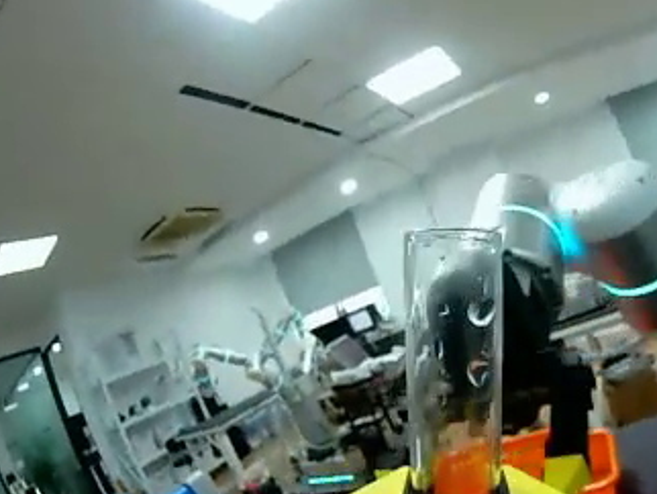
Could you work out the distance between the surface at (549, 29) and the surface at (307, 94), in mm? Just about 1905 millimetres.
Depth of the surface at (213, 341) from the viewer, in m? Looks like 5.535 metres.
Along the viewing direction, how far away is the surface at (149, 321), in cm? Looks like 494.7 centimetres.
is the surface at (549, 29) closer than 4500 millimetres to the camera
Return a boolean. True
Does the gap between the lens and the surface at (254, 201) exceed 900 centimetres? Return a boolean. False
